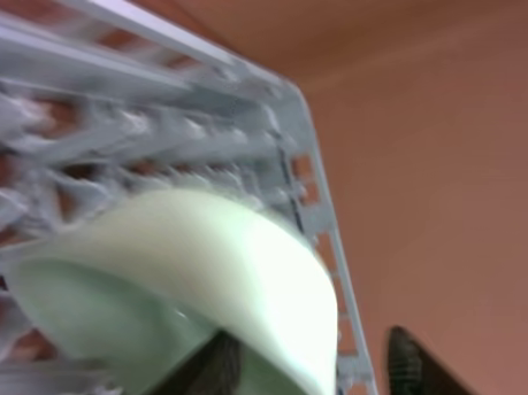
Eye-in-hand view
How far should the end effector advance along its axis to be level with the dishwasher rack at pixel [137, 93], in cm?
approx. 20.8 cm

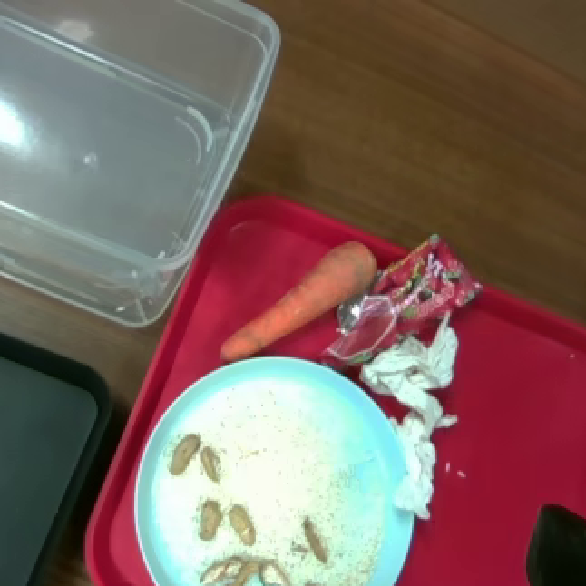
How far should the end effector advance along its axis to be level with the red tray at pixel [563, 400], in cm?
approx. 31.9 cm

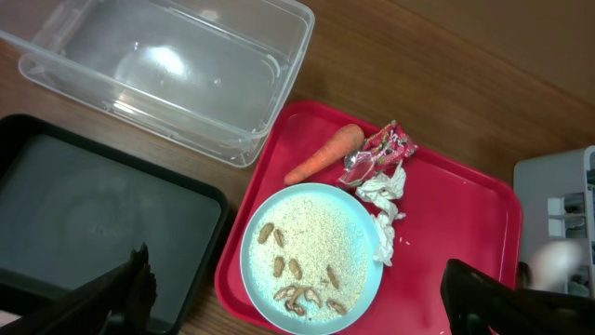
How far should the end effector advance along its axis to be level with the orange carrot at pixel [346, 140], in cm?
approx. 31.6 cm

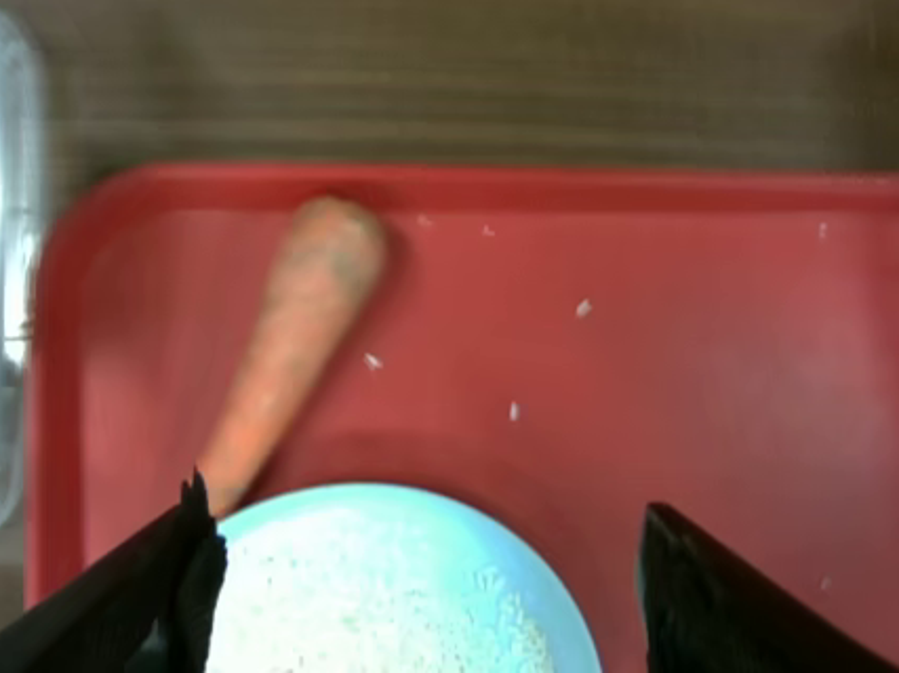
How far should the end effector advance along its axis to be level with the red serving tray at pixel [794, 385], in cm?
approx. 17.2 cm

